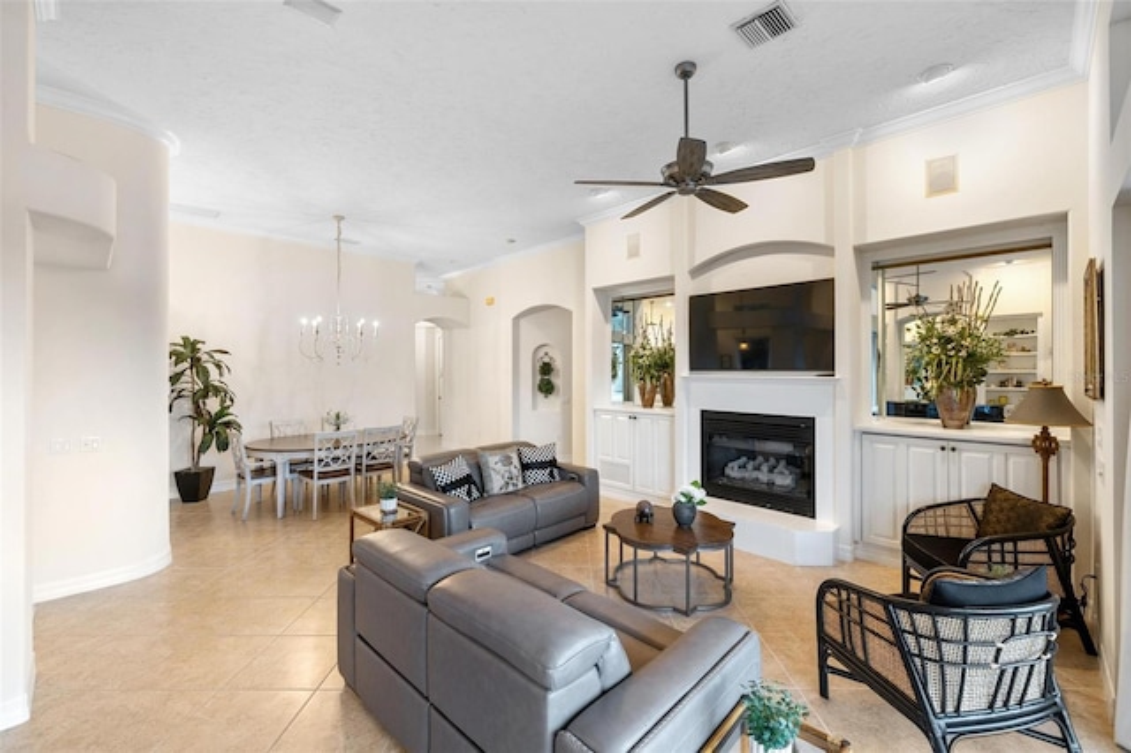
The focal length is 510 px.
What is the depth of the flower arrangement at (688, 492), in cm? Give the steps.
Endpoints: (673, 498), (707, 498)
Actual size ~ 25.4 cm
Size in pixels = 707 - 673 = 34 px
Distance = focal length * actual size / size in pixels = 510 * 25.4 / 34 = 381.0 cm
